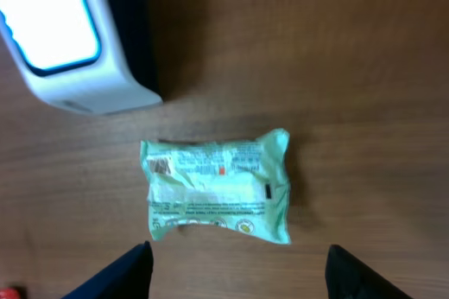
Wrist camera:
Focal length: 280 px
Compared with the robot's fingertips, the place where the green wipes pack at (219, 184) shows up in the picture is higher.
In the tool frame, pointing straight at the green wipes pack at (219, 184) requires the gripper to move down.
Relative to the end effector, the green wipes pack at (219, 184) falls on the left.
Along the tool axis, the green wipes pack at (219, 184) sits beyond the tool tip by 10.3 cm.
